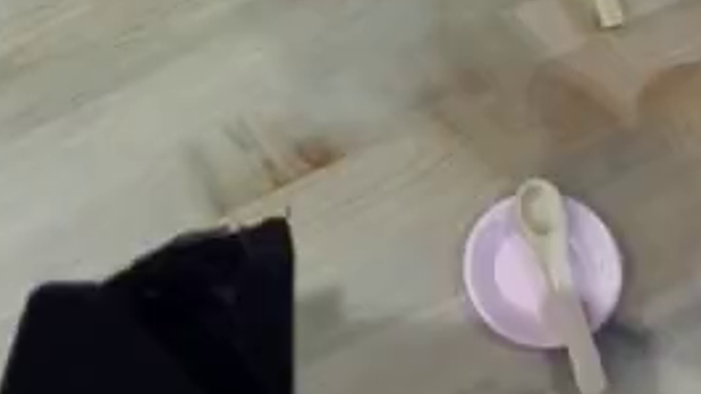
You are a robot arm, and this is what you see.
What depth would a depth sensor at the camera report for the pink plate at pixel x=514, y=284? 19.7 inches.
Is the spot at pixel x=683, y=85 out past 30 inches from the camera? No
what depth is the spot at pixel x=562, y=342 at It's 19.2 inches away.
